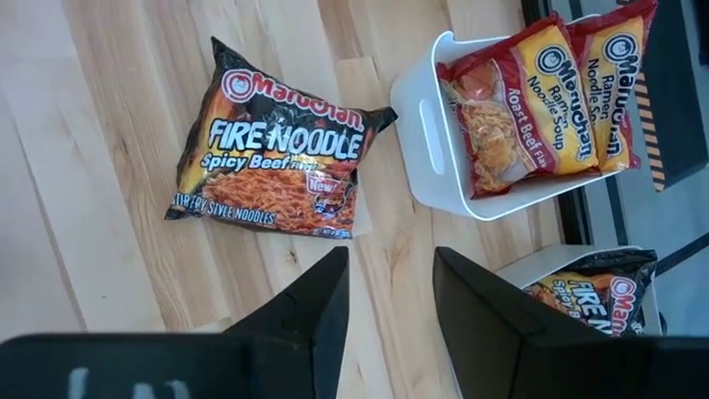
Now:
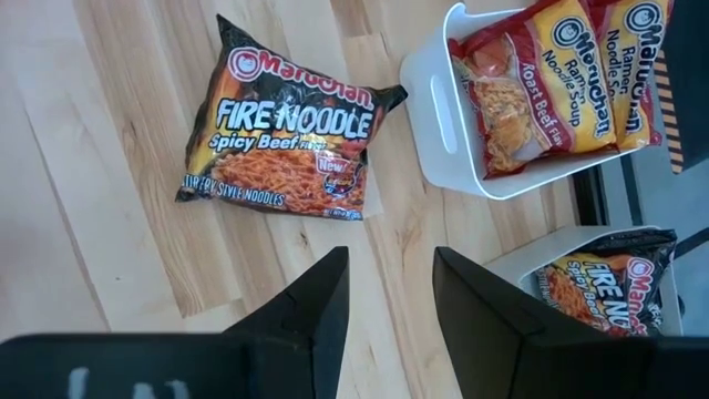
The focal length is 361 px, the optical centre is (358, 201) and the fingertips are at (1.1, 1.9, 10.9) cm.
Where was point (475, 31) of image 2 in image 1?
[463, 56]
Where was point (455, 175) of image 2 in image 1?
[443, 195]
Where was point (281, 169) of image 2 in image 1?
[272, 189]
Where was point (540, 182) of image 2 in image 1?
[526, 202]
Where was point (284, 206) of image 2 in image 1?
[274, 225]
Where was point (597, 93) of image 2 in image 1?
[579, 118]
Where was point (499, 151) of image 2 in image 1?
[486, 171]
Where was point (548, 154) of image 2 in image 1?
[534, 175]
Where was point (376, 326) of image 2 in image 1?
[364, 345]
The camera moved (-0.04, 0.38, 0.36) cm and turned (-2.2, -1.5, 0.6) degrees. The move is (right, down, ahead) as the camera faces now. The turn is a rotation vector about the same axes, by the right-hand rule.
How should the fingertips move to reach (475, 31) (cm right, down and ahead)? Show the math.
Same point in image 1: (463, 56)
Lens distortion: small
With the camera's turn undone = (463, 56) rotated by (2.2, 1.5, -0.6) degrees = (474, 37)
Shift in y = 37 - 31 = 6 px, too small to triangulate
Depth by eye ≈ 30.3 cm
Right of the camera ≈ 9.9 cm
Down from the camera ≈ -14.4 cm
Offset = (right, down, depth) - fingertips = (9.9, -14.4, 30.3) - (1.1, 1.9, 10.9) = (8.8, -16.3, 19.4) cm
Between the fingers? no
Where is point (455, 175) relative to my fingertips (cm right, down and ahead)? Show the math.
Same point in image 1: (443, 195)
Lens distortion: small
With the camera's turn undone = (443, 195) rotated by (2.2, 1.5, -0.6) degrees = (453, 180)
Shift in y = 180 - 175 = 5 px, too small to triangulate
Depth by eye ≈ 27.7 cm
Right of the camera = (x - centre x) · depth / focal length = (455 - 358) · 27.7 / 361 = 7.4 cm
Down from the camera = (y - centre y) · depth / focal length = (175 - 201) · 27.7 / 361 = -2.0 cm
Offset = (right, down, depth) - fingertips = (7.4, -2.0, 27.7) - (1.1, 1.9, 10.9) = (6.3, -3.9, 16.8) cm
Between the fingers? no
